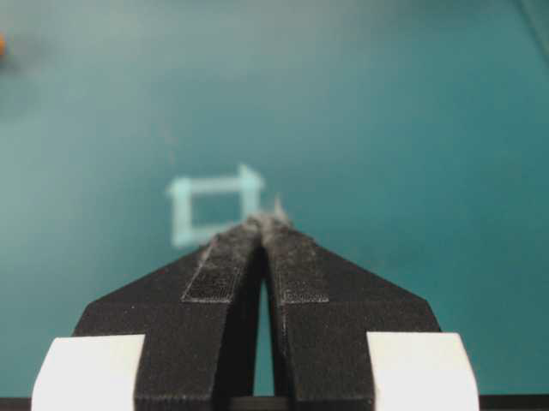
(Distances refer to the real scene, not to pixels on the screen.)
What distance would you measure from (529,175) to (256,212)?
225 mm

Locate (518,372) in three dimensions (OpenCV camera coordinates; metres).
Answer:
(0.161, 0.103, 0.361)

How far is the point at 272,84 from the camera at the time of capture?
1.652 ft

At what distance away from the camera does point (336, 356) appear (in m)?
0.08

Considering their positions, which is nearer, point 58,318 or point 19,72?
point 58,318

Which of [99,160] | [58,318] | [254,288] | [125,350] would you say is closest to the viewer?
[125,350]

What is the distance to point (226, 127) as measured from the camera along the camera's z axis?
1.562ft

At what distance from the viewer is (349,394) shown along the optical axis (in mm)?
78

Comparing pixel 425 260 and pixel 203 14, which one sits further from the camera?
pixel 203 14

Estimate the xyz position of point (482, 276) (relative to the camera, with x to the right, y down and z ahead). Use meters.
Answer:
(0.152, 0.046, 0.401)

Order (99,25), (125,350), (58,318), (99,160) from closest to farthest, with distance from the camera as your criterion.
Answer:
(125,350) → (58,318) → (99,160) → (99,25)

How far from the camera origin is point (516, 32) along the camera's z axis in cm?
54.6

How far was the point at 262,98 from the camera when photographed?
49.4 centimetres

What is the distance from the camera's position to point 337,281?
10.1cm

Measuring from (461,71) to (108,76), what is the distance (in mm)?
325

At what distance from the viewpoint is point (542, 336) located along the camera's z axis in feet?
1.23

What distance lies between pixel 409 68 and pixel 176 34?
0.737ft

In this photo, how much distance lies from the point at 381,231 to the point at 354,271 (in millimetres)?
320

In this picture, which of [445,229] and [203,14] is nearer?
[445,229]

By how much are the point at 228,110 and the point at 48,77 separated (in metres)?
0.17

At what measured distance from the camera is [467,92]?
1.646ft

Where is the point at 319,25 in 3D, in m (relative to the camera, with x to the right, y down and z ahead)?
(0.048, -0.186, 0.549)

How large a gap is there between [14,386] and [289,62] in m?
0.35
